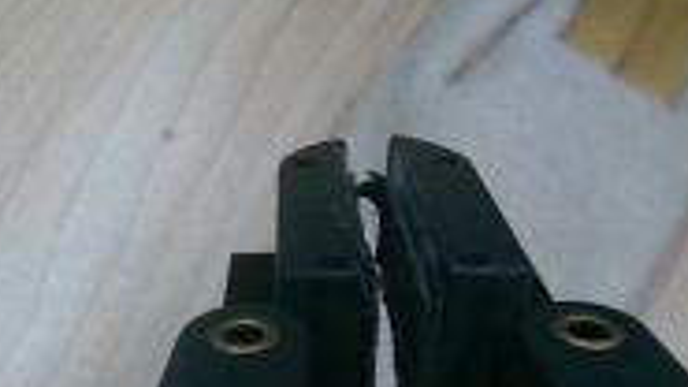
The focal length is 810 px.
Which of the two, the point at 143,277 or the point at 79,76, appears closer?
the point at 143,277

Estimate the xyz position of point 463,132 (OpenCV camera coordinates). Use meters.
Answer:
(0.028, -0.014, 0.192)

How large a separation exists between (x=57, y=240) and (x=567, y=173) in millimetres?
127

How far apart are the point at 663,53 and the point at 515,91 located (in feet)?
0.17

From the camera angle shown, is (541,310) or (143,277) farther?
(143,277)

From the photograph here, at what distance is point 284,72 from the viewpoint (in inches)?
9.10

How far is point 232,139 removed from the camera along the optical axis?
0.716 feet

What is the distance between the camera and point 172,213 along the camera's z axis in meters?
0.20

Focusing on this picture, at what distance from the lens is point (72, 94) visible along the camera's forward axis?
22.1cm

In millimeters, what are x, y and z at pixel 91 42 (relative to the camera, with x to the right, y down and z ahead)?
(-73, -43, 231)

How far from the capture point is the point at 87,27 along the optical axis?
0.23 meters

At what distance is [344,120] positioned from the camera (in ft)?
0.74

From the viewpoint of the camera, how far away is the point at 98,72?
22.6 cm

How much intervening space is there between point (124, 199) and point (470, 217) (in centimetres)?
13.5

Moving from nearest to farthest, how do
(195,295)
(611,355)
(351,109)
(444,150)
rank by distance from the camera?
1. (611,355)
2. (444,150)
3. (195,295)
4. (351,109)

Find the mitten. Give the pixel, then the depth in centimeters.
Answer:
(563,128), 20.4 centimeters

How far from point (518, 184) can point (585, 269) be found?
26 mm

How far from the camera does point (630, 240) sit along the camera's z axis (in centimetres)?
20.3
